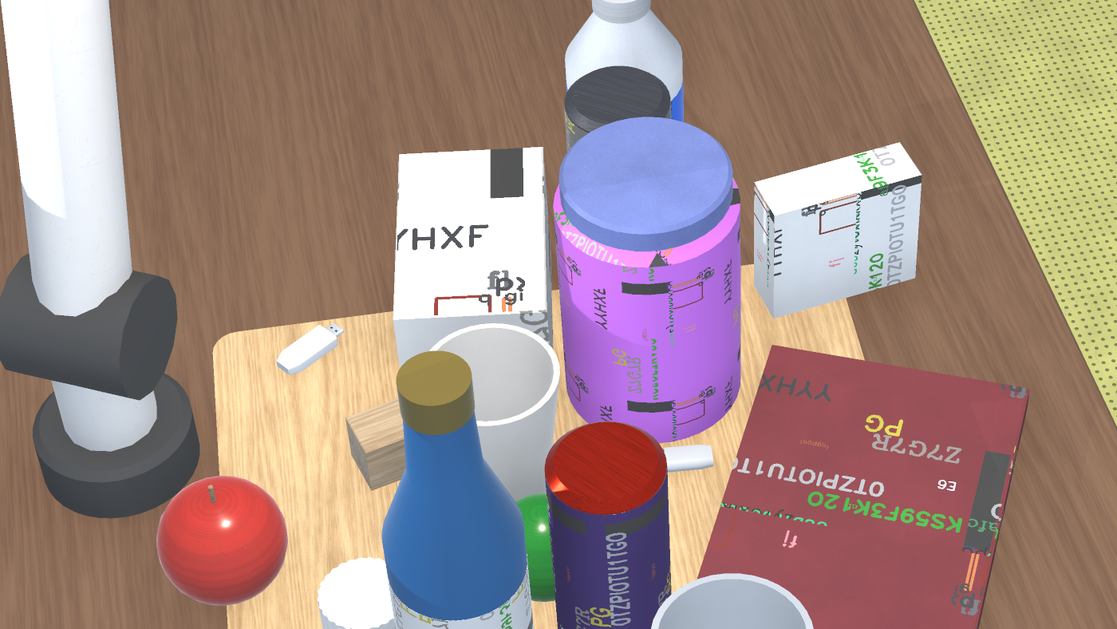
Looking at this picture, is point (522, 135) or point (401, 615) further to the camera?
point (522, 135)

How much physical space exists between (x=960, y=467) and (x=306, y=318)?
357 mm

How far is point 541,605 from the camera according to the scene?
1.232 m

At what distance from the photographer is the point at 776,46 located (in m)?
1.516

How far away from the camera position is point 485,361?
1.260 m

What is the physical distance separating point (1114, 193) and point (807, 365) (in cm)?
146.0

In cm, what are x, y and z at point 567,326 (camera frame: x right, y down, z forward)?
(0.5, 0.6, 127.2)

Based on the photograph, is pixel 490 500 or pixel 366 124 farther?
pixel 366 124

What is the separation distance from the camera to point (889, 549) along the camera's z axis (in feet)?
4.028

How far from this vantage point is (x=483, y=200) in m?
1.323

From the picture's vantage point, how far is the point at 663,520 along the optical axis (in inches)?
44.35

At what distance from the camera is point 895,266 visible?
4.466ft

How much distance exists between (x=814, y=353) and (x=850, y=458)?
74 millimetres

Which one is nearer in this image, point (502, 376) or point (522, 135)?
point (502, 376)

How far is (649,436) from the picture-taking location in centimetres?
112.7

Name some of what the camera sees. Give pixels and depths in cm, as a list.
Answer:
- box [471, 245]: 130.0 cm
- USB stick [688, 457]: 128.3 cm

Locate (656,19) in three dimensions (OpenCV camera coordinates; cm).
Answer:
(5.0, -15.2, 133.4)

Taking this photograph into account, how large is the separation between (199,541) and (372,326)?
0.206 metres
